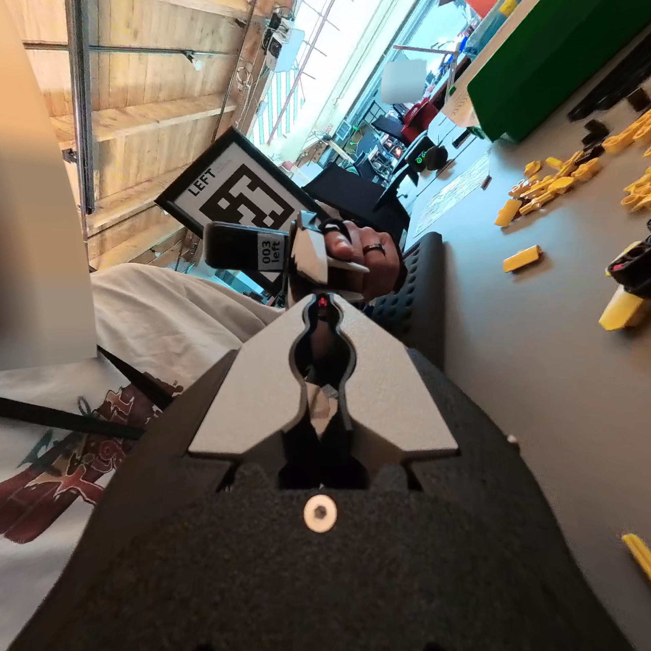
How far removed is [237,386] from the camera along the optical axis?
0.266 feet

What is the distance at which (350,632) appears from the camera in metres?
0.038

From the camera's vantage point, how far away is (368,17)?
434.8 cm

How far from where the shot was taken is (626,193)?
176mm

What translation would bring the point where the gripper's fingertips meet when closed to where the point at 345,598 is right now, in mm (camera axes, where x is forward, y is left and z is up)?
(-112, -4, -56)

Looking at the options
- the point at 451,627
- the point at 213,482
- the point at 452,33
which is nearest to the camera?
the point at 451,627

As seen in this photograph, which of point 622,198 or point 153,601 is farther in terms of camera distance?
point 622,198

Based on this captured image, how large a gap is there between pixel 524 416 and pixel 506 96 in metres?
0.393

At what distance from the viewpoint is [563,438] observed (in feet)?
0.401

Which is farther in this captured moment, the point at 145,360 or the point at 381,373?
the point at 145,360

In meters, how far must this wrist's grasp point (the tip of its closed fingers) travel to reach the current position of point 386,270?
0.122

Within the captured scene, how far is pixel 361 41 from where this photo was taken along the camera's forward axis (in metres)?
4.549

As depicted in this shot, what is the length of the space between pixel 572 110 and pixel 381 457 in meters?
0.413

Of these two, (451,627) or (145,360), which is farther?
(145,360)

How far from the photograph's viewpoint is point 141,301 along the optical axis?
352mm

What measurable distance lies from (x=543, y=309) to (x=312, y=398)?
27.5 cm

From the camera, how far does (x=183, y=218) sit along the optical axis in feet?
1.888

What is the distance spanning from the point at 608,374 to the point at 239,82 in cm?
609.1

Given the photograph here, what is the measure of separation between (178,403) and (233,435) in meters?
0.021

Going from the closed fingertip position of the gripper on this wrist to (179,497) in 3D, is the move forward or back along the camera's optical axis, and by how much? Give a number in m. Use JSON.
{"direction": "back", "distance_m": 0.097}

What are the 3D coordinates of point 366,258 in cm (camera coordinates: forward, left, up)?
(24.9, -3.7, 6.1)

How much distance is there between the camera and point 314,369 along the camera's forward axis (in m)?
0.448

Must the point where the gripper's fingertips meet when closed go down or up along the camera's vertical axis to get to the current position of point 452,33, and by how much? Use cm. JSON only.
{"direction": "up", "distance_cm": 393.7}

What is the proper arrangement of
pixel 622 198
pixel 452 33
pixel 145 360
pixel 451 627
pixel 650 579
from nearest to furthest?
pixel 451 627, pixel 650 579, pixel 622 198, pixel 145 360, pixel 452 33

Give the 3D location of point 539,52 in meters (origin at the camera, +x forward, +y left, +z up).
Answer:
(0.300, -0.235, 0.300)

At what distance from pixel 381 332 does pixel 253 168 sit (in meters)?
0.659

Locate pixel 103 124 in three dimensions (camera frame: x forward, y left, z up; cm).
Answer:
(294.4, 239.5, 216.5)
